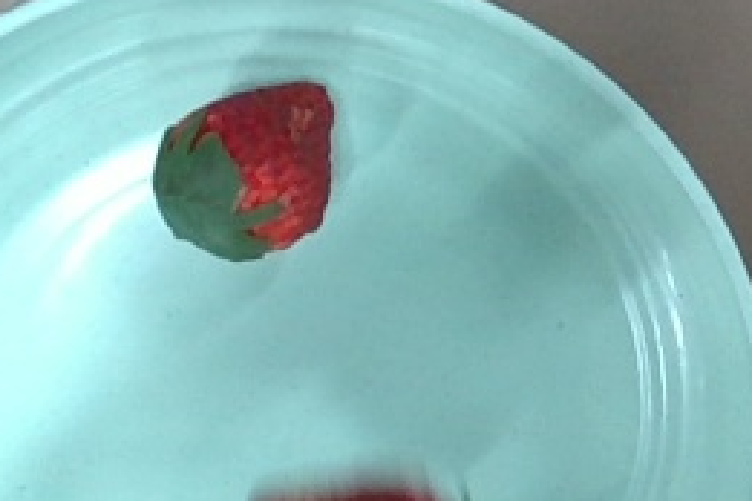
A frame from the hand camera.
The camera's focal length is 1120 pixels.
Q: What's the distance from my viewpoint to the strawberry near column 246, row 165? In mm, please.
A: I'd estimate 195mm.
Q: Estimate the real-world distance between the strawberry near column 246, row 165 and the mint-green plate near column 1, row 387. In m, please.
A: 0.08m or so.
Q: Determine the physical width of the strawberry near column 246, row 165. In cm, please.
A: Roughly 3cm.
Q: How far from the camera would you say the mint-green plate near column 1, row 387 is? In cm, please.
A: That's 22cm.
